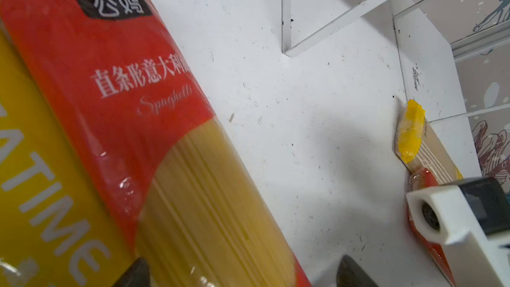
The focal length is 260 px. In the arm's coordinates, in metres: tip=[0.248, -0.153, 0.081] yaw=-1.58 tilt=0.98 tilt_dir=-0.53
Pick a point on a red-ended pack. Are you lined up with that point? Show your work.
Red-ended pack: at (222, 270)
Where the gripper would land if it went straight down: (200, 260)
Gap right in the image ~ 0.011 m
Gap up in the image ~ -0.005 m
Image right, in the arm's axes = (cos(yaw), sin(yaw)) = (cos(-1.58), sin(-1.58)) = (-0.009, -1.000)
Image up, in the arm's axes = (-sin(yaw), cos(yaw)) = (1.000, -0.009)
Move = gap right * image right + gap up * image up = 0.011 * (-0.009, -1.000) + (-0.005) * (1.000, -0.009) = (-0.005, -0.011) m
Target = tip + move = (0.248, -0.153) + (-0.005, -0.011) = (0.243, -0.164) m
Distance to move = sqrt((-0.005)**2 + (-0.011)**2) = 0.012 m
Lined up (within 0.02 m)? 0.012 < 0.02, so yes
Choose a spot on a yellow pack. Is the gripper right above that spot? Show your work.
Yellow pack: at (4, 254)
Where the gripper would land if it went straight down: (200, 260)
Gap right in the image ~ -0.070 m
Gap up in the image ~ 0.005 m
Image right, in the arm's axes = (cos(yaw), sin(yaw)) = (cos(-1.58), sin(-1.58)) = (-0.009, -1.000)
Image up, in the arm's axes = (-sin(yaw), cos(yaw)) = (1.000, -0.009)
Move = gap right * image right + gap up * image up = -0.070 * (-0.009, -1.000) + 0.005 * (1.000, -0.009) = (0.006, 0.070) m
Target = tip + move = (0.248, -0.153) + (0.006, 0.070) = (0.254, -0.083) m
Distance to move = sqrt(0.006**2 + 0.070**2) = 0.070 m
Lined up (within 0.02 m)? 0.070 >= 0.02, so no
